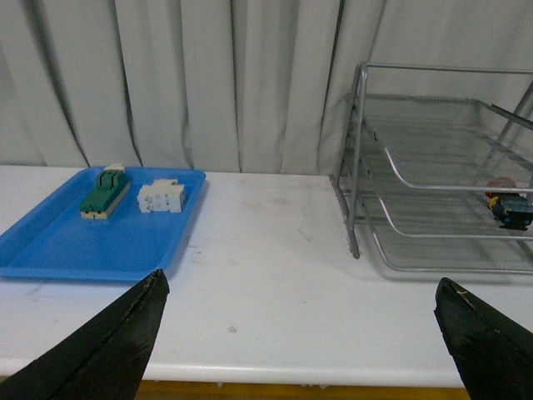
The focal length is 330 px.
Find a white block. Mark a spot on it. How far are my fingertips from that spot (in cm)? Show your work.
Where the fingertips would meet: pixel (295, 275), depth ≈ 10.2 cm
White block: pixel (162, 197), depth ≈ 59.5 cm
Forward = object depth - fingertip depth = 59.5 - 10.2 = 49.3 cm
Right of the fingertips ≈ -19.4 cm
Down from the fingertips ≈ -3.4 cm
Total distance = sqrt(forward^2 + right^2 + down^2) = sqrt(49.3^2 + (-19.4)^2 + (-3.4)^2) = 53.1 cm
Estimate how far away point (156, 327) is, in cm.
9.3
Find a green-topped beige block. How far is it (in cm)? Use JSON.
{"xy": [104, 194], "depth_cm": 60.7}
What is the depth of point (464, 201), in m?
0.661
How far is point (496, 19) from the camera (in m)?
0.578
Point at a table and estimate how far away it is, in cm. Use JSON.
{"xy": [266, 276], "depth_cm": 47.6}
